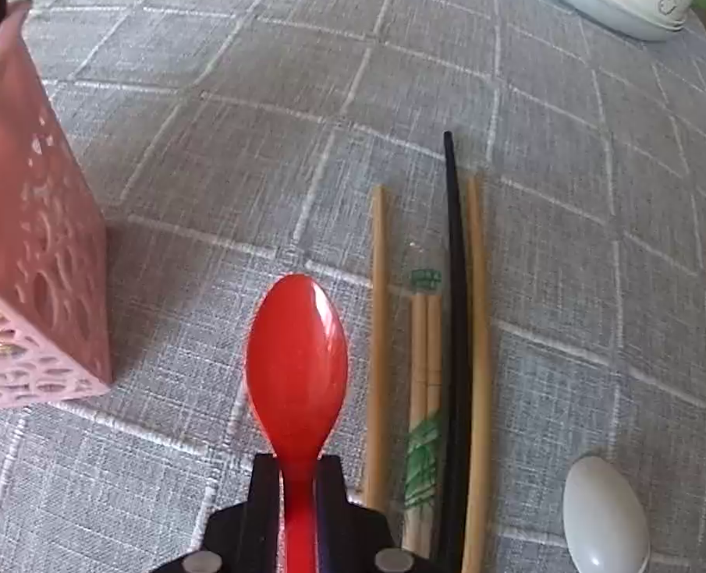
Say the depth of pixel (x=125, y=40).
Maybe 215 mm.
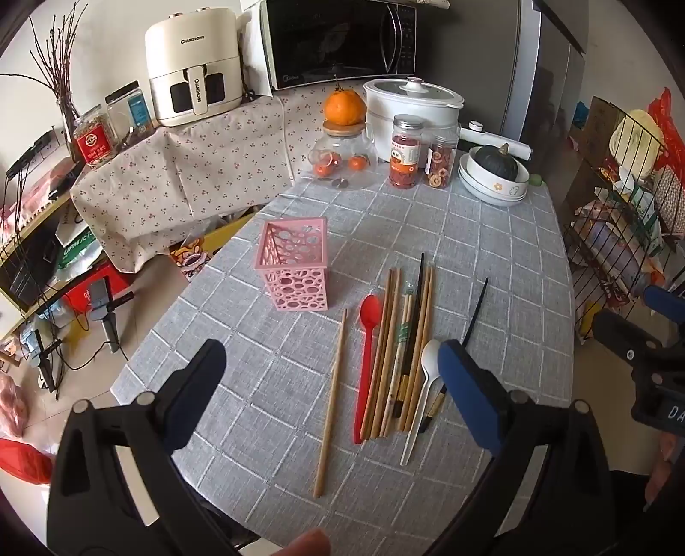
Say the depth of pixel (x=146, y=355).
Maybe 303 mm.
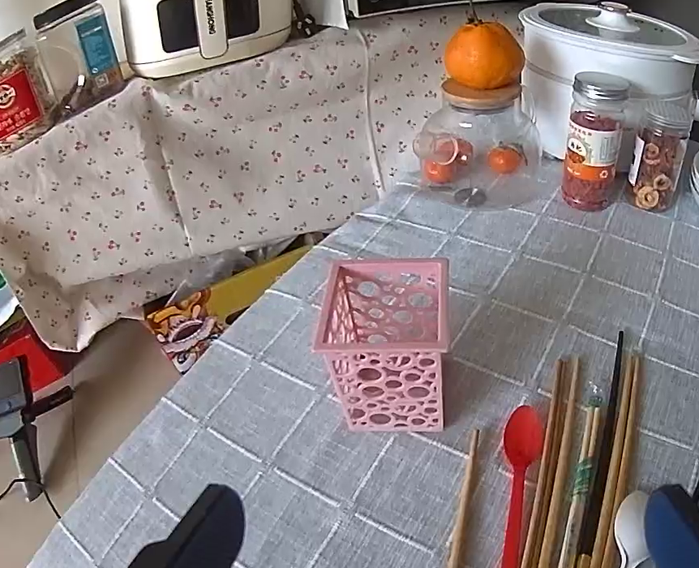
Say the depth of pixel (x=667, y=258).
Maybe 429 mm.
